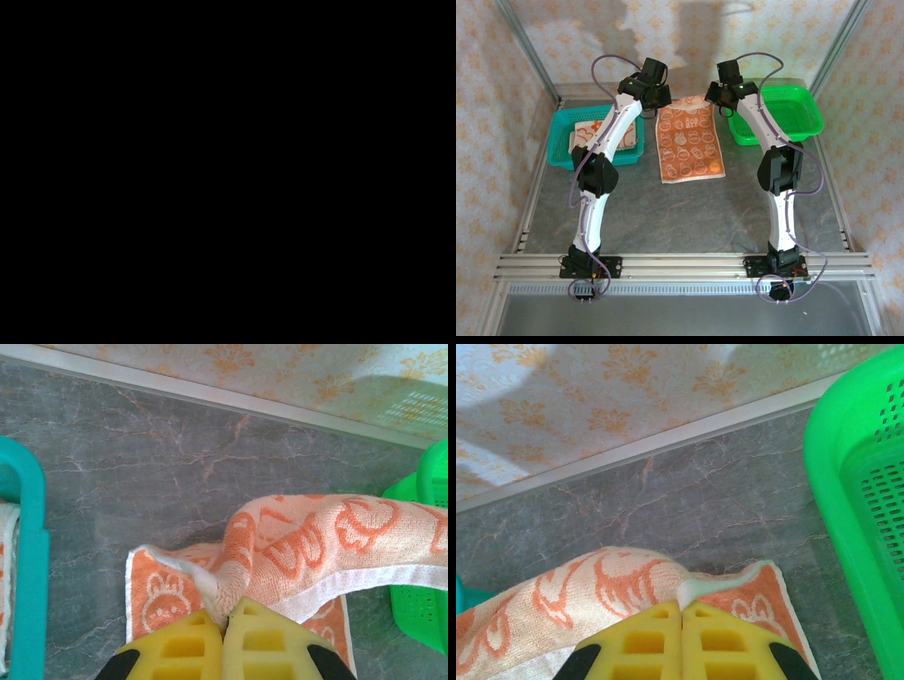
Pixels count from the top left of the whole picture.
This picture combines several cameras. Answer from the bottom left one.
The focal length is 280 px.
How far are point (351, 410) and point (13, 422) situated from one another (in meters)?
0.421

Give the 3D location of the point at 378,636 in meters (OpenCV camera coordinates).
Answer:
(0.202, 0.158, 0.348)

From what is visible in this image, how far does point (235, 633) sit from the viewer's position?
0.068 m

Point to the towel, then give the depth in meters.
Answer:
(308, 547), 0.139 meters

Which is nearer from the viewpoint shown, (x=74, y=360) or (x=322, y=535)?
(x=322, y=535)

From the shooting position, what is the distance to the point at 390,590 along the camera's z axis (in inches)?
14.13

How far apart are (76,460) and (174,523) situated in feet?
0.395

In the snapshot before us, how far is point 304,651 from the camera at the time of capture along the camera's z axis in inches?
2.43

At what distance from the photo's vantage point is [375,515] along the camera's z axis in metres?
0.157

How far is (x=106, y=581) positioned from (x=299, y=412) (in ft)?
1.073

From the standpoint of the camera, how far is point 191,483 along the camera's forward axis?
31.5 centimetres

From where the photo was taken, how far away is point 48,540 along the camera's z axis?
175 mm

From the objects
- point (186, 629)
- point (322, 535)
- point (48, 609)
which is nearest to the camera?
point (186, 629)

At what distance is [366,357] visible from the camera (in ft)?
0.993

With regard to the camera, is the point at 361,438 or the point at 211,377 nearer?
the point at 211,377

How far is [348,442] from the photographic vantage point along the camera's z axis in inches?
15.32

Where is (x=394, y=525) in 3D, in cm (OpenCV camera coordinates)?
(9.9, 0.7, 15.5)

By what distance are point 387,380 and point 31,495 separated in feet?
1.299
